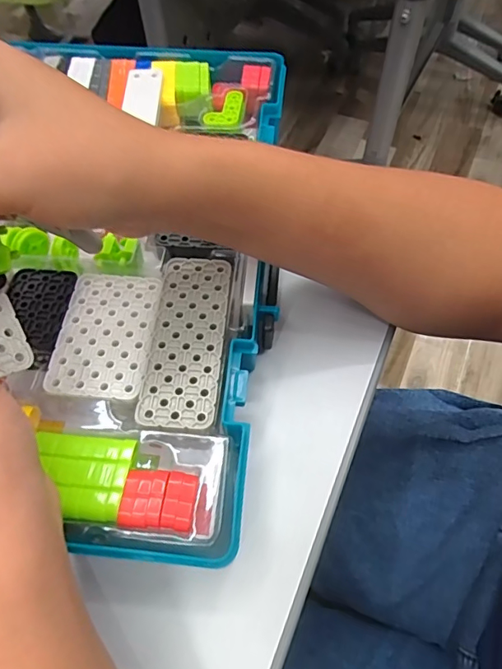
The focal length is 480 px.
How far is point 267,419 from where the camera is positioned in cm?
27.1

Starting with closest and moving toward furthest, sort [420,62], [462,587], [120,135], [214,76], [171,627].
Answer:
1. [120,135]
2. [171,627]
3. [462,587]
4. [214,76]
5. [420,62]

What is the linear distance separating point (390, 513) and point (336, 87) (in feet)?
4.339

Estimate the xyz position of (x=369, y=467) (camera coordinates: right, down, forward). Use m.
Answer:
(0.094, 0.107, 0.381)

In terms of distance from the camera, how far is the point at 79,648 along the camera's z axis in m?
0.164

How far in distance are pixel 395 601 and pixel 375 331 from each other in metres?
0.220

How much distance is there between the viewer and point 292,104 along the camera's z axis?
139.1cm

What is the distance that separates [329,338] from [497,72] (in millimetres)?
1315

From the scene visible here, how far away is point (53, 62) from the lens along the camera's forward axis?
14.66 inches

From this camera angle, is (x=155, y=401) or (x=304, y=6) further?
(x=304, y=6)

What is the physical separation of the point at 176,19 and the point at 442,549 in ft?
3.426

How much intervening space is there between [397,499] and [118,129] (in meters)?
0.323

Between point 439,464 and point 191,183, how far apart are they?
30.0 cm

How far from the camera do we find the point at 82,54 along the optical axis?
37.4cm

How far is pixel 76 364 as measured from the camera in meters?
0.252

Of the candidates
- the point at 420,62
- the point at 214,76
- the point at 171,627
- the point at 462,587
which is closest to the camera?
the point at 171,627

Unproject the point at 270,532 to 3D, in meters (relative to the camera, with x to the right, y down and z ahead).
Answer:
(0.010, 0.101, 0.242)

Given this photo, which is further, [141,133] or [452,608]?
[452,608]

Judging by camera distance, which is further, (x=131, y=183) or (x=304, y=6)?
(x=304, y=6)

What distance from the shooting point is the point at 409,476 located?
37.5 centimetres

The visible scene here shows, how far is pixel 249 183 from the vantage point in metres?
0.207

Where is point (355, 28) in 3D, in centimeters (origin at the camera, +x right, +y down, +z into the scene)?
(32.1, -93.6, 147.5)

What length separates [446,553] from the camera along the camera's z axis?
1.138 ft
